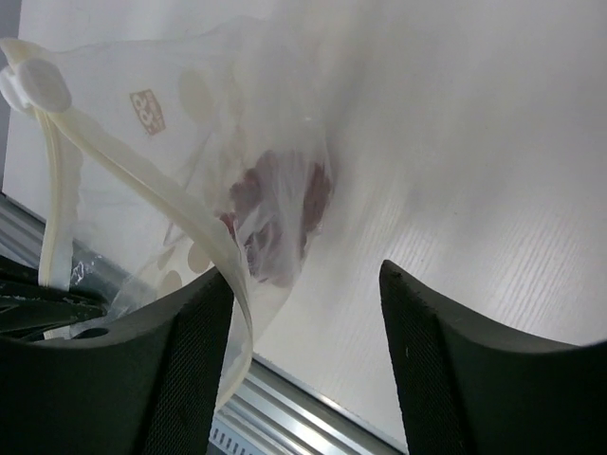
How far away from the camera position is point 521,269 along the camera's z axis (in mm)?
320

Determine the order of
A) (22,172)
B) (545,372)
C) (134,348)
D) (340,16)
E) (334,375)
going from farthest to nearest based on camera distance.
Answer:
(22,172)
(334,375)
(340,16)
(134,348)
(545,372)

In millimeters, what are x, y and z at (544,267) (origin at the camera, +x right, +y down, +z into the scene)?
(201, 32, 312)

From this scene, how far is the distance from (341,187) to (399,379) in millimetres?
269

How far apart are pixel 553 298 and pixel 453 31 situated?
0.244m

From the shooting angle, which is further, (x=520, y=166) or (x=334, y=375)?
(x=334, y=375)

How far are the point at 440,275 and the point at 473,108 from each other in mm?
152

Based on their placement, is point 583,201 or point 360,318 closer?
point 583,201

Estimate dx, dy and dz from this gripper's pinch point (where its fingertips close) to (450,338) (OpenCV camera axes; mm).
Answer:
(32, 7, -70)

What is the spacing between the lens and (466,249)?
33.6 centimetres

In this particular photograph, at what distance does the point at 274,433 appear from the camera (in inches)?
17.71

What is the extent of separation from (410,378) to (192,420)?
0.205 feet

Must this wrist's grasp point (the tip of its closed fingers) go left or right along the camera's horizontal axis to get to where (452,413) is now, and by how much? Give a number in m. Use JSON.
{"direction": "right", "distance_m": 0.031}

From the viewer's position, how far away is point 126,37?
458 millimetres

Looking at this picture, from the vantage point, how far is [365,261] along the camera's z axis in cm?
37.5

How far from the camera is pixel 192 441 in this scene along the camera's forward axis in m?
0.099

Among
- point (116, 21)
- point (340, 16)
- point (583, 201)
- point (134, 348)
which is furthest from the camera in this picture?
point (116, 21)

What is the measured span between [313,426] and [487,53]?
42.1 centimetres

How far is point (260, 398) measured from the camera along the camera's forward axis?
1.481 feet

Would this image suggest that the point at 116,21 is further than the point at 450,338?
Yes

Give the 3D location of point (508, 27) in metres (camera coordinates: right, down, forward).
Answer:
(0.164, -0.165, 0.299)

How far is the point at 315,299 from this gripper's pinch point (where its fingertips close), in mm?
261

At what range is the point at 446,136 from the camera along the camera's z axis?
329 millimetres

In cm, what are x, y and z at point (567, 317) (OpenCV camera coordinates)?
(22.0, 7.4, 31.1)

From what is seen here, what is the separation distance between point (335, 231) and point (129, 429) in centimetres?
32.3

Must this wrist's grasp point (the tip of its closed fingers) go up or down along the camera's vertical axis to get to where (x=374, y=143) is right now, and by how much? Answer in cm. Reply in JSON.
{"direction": "up", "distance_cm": 10.0}

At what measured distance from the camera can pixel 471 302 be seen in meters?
0.340
